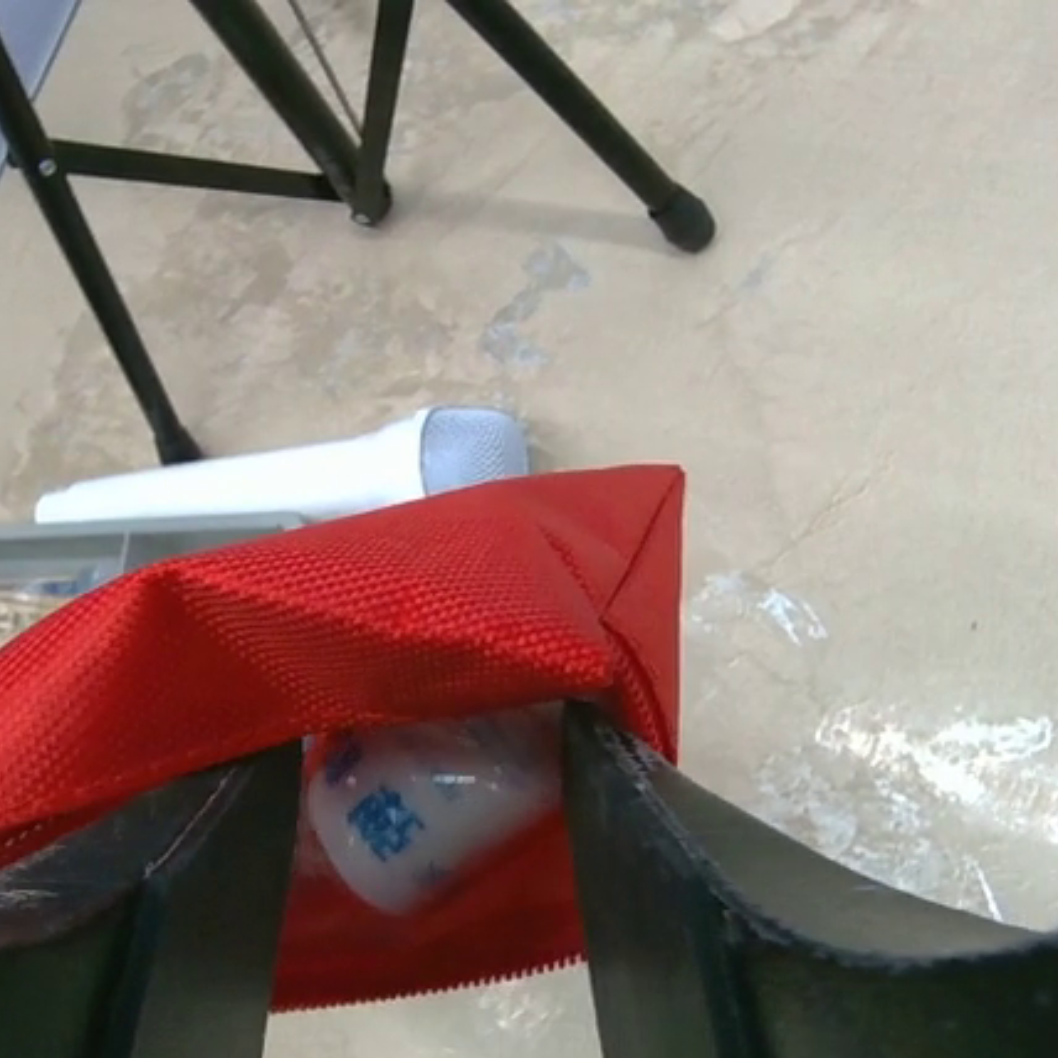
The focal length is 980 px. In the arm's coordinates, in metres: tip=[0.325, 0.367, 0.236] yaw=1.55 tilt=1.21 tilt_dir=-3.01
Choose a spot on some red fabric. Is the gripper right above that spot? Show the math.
Red fabric: at (527, 592)
Where the gripper would land: (425, 725)
Gap right in the picture ≈ 0.027 m
Gap up in the picture ≈ 0.009 m
Picture right, in the arm's axes = (cos(yaw), sin(yaw)) = (cos(1.55), sin(1.55)) = (0.021, 1.000)
Picture up, in the arm's axes = (-sin(yaw), cos(yaw)) = (-1.000, 0.021)
Move = gap right × picture right + gap up × picture up = 0.027 × (0.021, 1.000) + 0.009 × (-1.000, 0.021) = (-0.008, 0.027) m
New position = tip + move = (0.325, 0.367) + (-0.008, 0.027) = (0.317, 0.394) m
Length of the move = √((-0.008)² + 0.027²) = 0.028 m
Lined up (within 0.02 m)? 0.028 ≥ 0.02, so no
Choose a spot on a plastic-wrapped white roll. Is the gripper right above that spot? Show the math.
Plastic-wrapped white roll: at (433, 451)
Where the gripper would land: (425, 725)
Gap right in the picture ≈ -0.066 m
Gap up in the picture ≈ 0.133 m
Picture right, in the arm's axes = (cos(yaw), sin(yaw)) = (cos(1.55), sin(1.55)) = (0.021, 1.000)
Picture up, in the arm's axes = (-sin(yaw), cos(yaw)) = (-1.000, 0.021)
Move = gap right × picture right + gap up × picture up = -0.066 × (0.021, 1.000) + 0.133 × (-1.000, 0.021) = (-0.134, -0.063) m
New position = tip + move = (0.325, 0.367) + (-0.134, -0.063) = (0.191, 0.304) m
Length of the move = √((-0.134)² + (-0.063)²) = 0.148 m
Lined up (within 0.02 m)? 0.148 ≥ 0.02, so no
